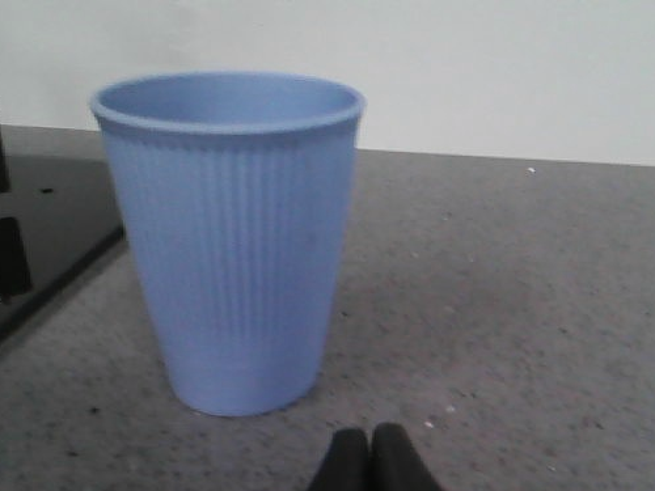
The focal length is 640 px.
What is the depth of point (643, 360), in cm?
28.1
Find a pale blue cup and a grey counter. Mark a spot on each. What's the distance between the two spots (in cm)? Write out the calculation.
Pale blue cup: at (228, 235), depth ≈ 19.0 cm
Grey counter: at (537, 326), depth ≈ 30.1 cm
Gap in the image plane ≈ 12.4 cm
Depth gap = 30.1 − 19.0 = 11.1 cm
Distance = √(gap in the image plane² + depth gap²) = √(12.4² + 11.1²) = 16.6 cm
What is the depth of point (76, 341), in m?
0.270
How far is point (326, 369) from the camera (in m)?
0.260
